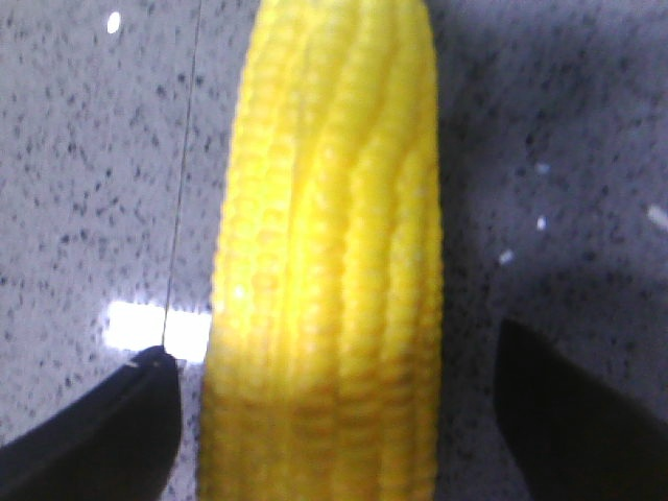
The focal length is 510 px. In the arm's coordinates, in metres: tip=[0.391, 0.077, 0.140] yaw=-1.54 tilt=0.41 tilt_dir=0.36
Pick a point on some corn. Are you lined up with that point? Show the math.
Corn: pixel (324, 373)
Spot straight below the gripper: (343, 379)
Error right in the picture ≈ -0.001 m
Error up in the picture ≈ 0.007 m
Picture right, in the arm's axes = (cos(yaw), sin(yaw)) = (cos(-1.54), sin(-1.54)) = (0.031, -1.000)
Picture up, in the arm's axes = (-sin(yaw), cos(yaw)) = (1.000, 0.031)
Move = error right · picture right + error up · picture up = -0.001 · (0.031, -1.000) + 0.007 · (1.000, 0.031) = (0.007, 0.001) m
Target = tip + move = (0.391, 0.077) + (0.007, 0.001) = (0.398, 0.078) m
Distance to move = √(0.007² + 0.001²) = 0.007 m
Lined up (within 0.02 m)? 0.007 < 0.02, so yes
